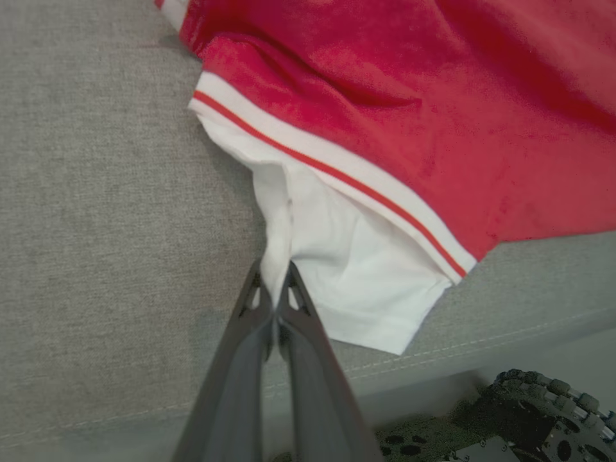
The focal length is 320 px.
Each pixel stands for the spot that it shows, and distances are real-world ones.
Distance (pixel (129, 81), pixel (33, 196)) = 6.5 centimeters
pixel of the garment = (333, 257)
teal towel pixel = no teal towel in this image
